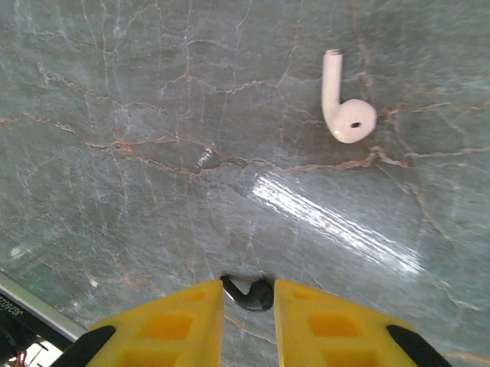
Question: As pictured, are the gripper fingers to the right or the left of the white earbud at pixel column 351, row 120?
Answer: left

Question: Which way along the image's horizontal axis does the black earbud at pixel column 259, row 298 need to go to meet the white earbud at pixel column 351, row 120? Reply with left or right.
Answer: right

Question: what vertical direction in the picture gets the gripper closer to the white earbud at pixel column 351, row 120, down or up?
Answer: up

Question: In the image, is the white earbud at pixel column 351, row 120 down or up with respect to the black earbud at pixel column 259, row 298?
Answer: up

